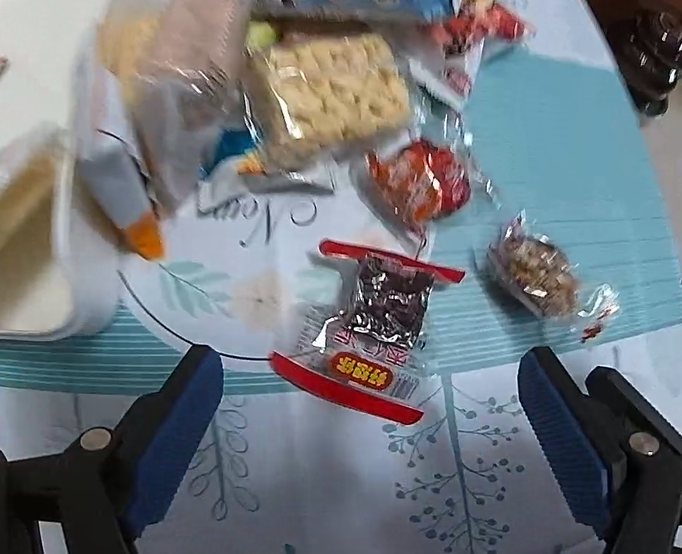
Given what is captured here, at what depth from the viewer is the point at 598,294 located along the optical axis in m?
0.253

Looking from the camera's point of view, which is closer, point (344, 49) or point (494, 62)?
point (344, 49)

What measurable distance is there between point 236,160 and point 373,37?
0.362 ft

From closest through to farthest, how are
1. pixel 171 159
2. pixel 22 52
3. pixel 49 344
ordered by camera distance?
1. pixel 171 159
2. pixel 49 344
3. pixel 22 52

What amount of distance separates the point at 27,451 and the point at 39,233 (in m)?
0.130

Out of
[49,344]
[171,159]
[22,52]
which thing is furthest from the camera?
[22,52]

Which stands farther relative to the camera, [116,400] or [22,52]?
[22,52]

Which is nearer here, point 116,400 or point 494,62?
point 116,400

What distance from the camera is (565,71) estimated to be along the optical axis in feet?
0.975

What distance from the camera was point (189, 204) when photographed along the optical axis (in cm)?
23.5

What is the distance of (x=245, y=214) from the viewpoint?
0.238 metres

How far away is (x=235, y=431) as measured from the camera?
215 millimetres

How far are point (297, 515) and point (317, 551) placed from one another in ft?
0.083

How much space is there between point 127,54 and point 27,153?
9.0cm

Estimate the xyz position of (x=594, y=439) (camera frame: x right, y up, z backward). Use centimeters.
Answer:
(5.1, -3.4, -7.4)

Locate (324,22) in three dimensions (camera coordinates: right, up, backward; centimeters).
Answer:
(-1.3, 16.7, -25.3)

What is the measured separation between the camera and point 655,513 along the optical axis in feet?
0.173

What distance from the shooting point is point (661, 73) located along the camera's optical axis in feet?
3.143

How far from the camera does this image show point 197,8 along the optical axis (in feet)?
0.512

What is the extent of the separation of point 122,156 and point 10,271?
147mm

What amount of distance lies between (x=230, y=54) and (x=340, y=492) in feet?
0.727

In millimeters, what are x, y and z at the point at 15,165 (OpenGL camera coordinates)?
(-125, 38, -127)

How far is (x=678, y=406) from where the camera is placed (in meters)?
0.252
